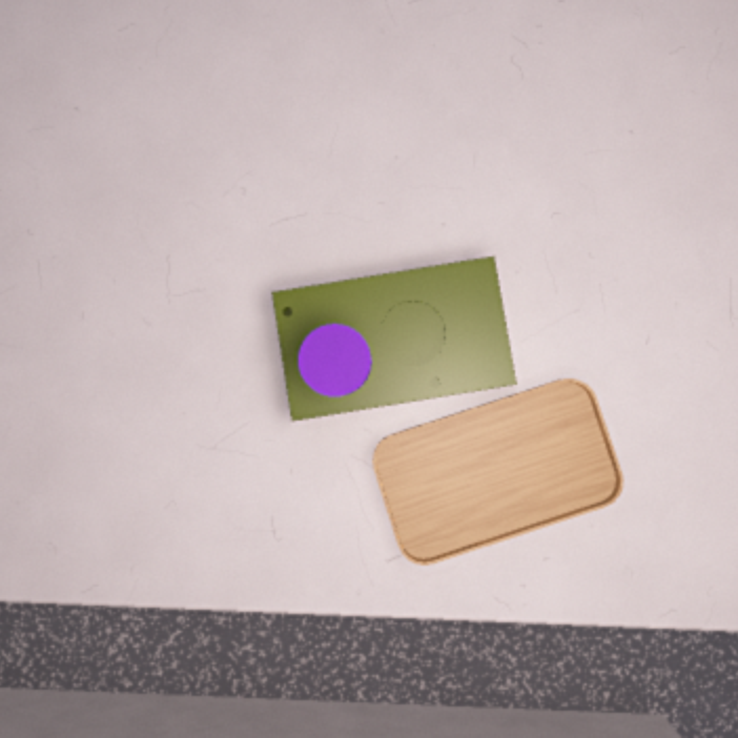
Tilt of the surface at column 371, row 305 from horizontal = 0 degrees
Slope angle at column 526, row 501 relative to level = 0 degrees
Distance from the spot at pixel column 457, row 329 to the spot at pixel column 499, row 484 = 11 centimeters
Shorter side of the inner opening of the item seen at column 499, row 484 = 9 centimeters
